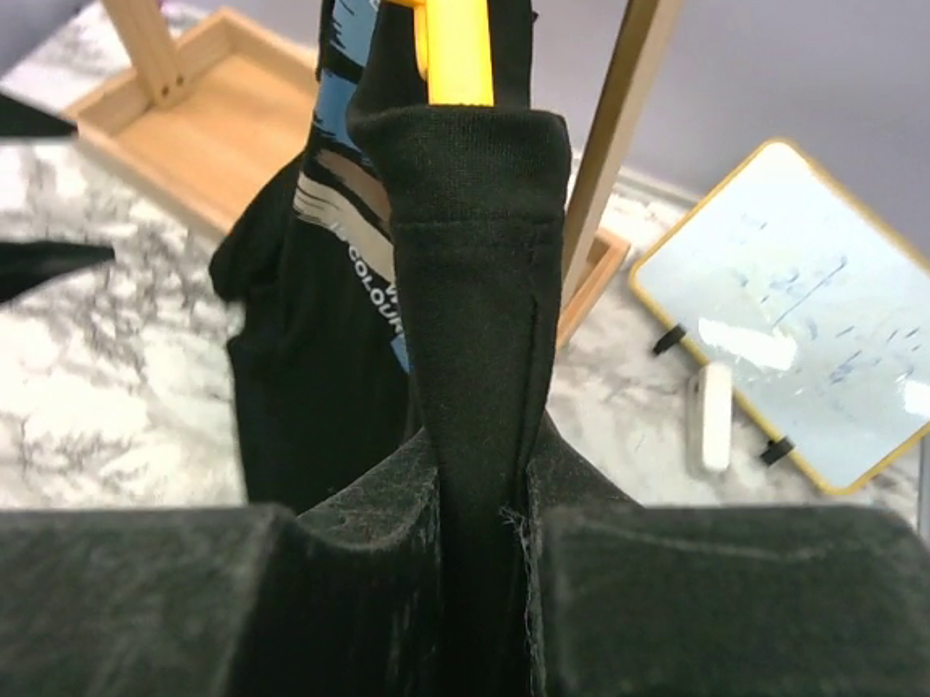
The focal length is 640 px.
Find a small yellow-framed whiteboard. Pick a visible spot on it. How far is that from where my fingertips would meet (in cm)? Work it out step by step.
Where the fingertips would meet: pixel (491, 395), depth ≈ 14.9 cm
Small yellow-framed whiteboard: pixel (849, 342), depth ≈ 59.4 cm
Forward = object depth - fingertip depth = 59.4 - 14.9 = 44.5 cm
Right of the fingertips ≈ 31.6 cm
Down from the fingertips ≈ 0.6 cm
Total distance = √(forward² + right² + down²) = √(44.5² + 31.6² + 0.6²) = 54.6 cm
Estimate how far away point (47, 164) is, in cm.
68.6
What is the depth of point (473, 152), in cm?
10.0
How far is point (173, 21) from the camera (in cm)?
82.0
